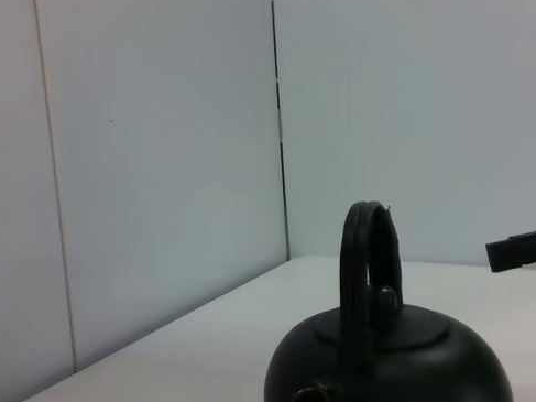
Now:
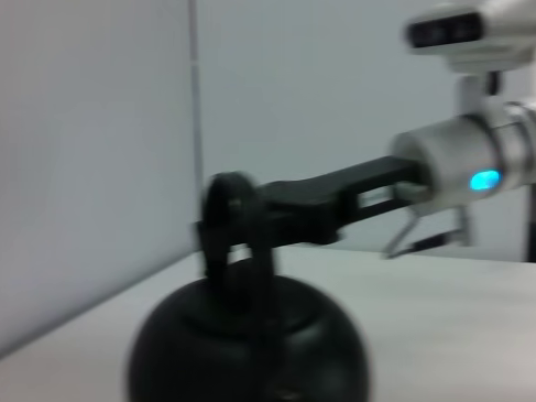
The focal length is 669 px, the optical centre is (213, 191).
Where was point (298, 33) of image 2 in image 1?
[381, 42]
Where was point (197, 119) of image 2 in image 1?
[281, 131]
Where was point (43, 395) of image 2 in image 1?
[143, 392]
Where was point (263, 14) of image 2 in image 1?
[345, 25]
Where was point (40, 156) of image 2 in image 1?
[134, 169]
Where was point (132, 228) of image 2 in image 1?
[221, 238]
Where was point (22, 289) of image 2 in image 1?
[120, 294]
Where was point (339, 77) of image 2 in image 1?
[424, 83]
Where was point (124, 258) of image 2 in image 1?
[214, 266]
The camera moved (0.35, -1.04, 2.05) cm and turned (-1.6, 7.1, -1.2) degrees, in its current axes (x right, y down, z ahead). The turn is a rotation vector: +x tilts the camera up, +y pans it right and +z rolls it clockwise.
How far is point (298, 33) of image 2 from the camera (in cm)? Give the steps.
Same point in image 1: (381, 42)
Lens distortion: small
With the camera's turn undone = (381, 42) rotated by (1.6, -7.1, 1.2) degrees = (299, 29)
Shift in y = 29 - 33 = -4 px, too small to triangulate
Depth by eye ~ 82.8 cm
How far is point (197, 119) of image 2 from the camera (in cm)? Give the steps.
Same point in image 1: (281, 131)
Lens distortion: small
With the camera's turn undone = (281, 131) rotated by (1.6, -7.1, 1.2) degrees = (199, 113)
Shift in y = 113 - 119 = -6 px, too small to triangulate
Depth by eye ~ 90.3 cm
